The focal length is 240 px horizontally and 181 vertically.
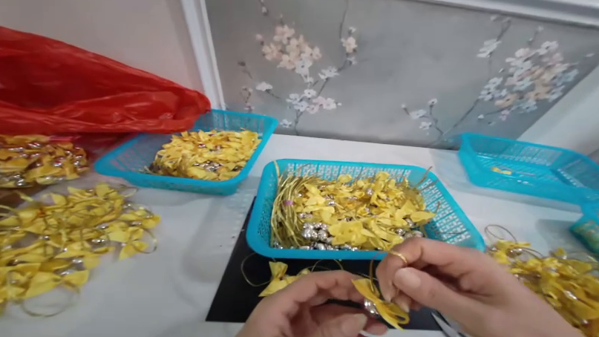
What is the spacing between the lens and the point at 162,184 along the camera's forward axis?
0.375 meters

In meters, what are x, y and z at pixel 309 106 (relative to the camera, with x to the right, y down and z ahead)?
(0.025, -0.180, 0.527)

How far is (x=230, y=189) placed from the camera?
0.376 meters

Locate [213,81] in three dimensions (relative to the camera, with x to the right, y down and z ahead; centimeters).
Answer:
(-17.1, -23.2, 50.0)

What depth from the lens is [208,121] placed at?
0.551 m

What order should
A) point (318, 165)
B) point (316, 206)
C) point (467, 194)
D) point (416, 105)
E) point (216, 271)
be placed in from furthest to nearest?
point (416, 105) → point (467, 194) → point (318, 165) → point (316, 206) → point (216, 271)

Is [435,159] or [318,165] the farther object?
[435,159]

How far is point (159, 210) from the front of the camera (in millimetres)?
352

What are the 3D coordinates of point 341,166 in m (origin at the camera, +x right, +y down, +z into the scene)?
(0.072, -0.004, 0.392)

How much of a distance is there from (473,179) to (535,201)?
11.9cm

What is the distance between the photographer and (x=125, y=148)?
0.392 meters

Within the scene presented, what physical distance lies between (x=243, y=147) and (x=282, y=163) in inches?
5.51

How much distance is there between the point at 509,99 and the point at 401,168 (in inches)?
13.47

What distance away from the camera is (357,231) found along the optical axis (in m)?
0.310

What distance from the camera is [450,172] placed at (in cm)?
49.1

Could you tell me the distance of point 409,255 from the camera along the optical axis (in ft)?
0.505

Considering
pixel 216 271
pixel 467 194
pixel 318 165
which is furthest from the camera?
pixel 467 194

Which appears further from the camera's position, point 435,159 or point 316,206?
point 435,159

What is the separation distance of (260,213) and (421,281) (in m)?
0.196

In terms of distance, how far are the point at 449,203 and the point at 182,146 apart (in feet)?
1.574

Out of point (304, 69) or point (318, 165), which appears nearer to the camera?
point (318, 165)

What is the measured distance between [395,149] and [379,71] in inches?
9.28

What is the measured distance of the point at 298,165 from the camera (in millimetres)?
390
